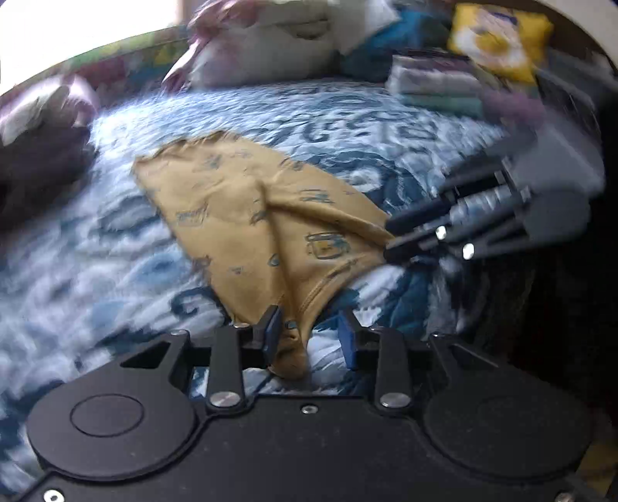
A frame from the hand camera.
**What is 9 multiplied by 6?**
9 multiplied by 6 is 54.

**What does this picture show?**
It shows two grippers at a printed, mustard-coloured cloth item laid out on a patterned bed.

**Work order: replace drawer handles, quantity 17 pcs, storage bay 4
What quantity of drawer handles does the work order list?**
17 pcs

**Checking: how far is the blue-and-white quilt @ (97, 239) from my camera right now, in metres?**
0.203 m.

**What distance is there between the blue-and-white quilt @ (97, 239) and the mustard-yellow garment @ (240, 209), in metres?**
0.135 m.

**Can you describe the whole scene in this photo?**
A mustard-yellow piece of clothing or cloth with small printed designs lies on a blue and white patterned bedcover, with the dark jaws of a gripper in front of it. Another gripper reaches in from the right and touches the cloth's edge. Behind them are piles of fabric, a folded stack and a yellow cushion.

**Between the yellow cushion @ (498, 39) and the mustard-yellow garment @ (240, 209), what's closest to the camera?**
The mustard-yellow garment.

